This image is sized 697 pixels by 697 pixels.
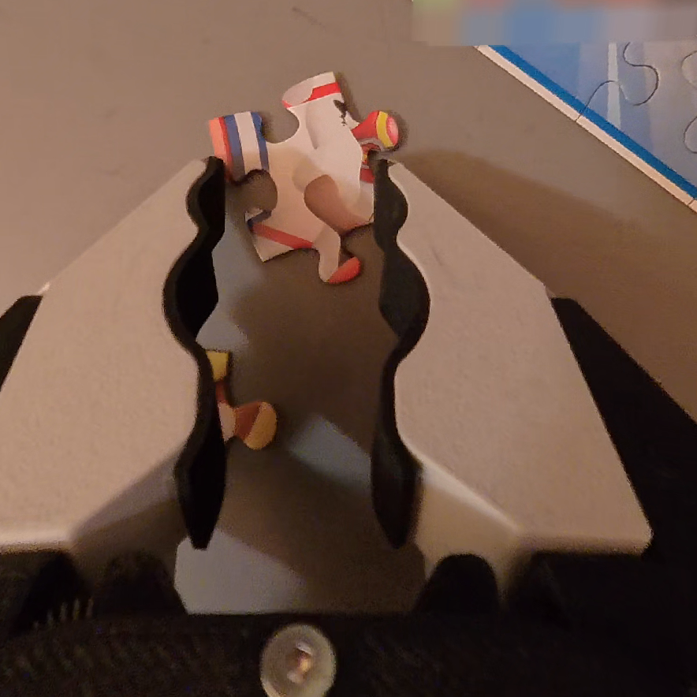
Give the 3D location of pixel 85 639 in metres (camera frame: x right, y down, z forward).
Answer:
(-0.022, 0.023, 0.055)

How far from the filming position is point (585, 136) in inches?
6.23

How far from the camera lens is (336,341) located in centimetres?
15.4

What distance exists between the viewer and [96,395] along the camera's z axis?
0.259ft

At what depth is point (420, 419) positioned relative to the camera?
0.260 feet

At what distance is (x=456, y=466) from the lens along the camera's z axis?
75 mm

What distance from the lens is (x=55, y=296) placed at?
92 millimetres

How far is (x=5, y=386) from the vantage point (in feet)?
0.26

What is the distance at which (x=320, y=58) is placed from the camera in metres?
0.15

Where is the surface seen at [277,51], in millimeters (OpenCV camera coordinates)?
(-18, -76, 149)

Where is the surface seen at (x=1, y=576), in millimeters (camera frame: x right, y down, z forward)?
(-33, 20, 63)

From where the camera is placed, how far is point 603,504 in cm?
7.2
